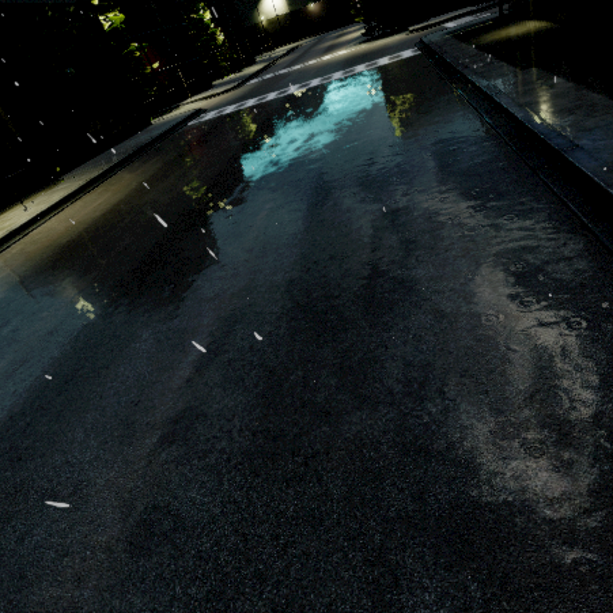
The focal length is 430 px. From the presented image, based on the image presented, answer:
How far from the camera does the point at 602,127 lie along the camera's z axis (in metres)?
7.08

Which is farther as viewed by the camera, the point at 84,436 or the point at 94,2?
the point at 94,2

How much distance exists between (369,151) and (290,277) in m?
5.83

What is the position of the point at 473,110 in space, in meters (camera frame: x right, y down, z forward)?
(4.49, -5.23, 11.18)

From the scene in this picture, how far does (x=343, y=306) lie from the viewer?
573 cm

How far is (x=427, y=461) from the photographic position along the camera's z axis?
11.5ft

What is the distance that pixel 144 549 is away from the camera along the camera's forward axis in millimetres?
3784

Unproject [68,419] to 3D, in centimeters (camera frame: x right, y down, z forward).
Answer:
(-293, 140, 570)

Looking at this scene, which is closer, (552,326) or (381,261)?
(552,326)

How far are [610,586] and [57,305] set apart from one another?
954 cm

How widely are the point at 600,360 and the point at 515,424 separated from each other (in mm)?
1038

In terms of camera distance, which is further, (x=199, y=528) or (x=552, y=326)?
(x=552, y=326)

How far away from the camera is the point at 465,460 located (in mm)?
3402

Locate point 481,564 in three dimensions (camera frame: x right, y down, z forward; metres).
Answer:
(1.16, 1.69, 2.78)

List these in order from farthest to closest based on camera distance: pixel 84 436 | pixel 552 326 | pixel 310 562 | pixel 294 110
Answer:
pixel 294 110 > pixel 84 436 > pixel 552 326 > pixel 310 562

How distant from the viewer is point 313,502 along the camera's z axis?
3582 mm

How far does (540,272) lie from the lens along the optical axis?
16.2ft

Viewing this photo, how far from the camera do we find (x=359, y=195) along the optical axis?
8802 millimetres

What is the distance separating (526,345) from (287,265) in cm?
411

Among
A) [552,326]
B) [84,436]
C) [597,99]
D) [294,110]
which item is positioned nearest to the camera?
[552,326]

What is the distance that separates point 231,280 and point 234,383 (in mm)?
2669

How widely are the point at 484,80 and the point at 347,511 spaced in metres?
13.1

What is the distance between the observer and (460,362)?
425 cm
